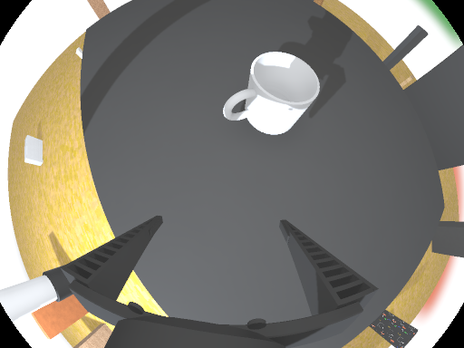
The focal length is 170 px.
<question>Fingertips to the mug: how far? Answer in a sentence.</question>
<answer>Measured at the fingertips, my distance to the mug is 21.1 cm.</answer>
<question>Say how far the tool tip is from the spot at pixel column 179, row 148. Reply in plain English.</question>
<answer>Straight-line range from the fingertips to the spot at pixel column 179, row 148: 14.2 cm.</answer>
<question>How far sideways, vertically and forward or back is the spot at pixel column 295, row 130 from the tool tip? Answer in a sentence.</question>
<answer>Relative to the jaws and in their own frame, the spot at pixel column 295, row 130 is 10.4 cm right, 7.6 cm up and 12.8 cm forward.</answer>
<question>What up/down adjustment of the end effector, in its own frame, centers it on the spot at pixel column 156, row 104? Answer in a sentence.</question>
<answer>In the gripper's frame, the spot at pixel column 156, row 104 sits relative to its pointing line, up or down, at 12.3 cm up.</answer>
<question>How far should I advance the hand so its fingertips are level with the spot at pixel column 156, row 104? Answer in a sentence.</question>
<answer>The spot at pixel column 156, row 104 lies ahead of the gripper tips, along the gripper axis, by 14.2 cm.</answer>
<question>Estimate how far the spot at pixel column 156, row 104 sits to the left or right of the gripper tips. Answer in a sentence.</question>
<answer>To line the gripper up with the spot at pixel column 156, row 104, it needs to move 11.7 cm left.</answer>
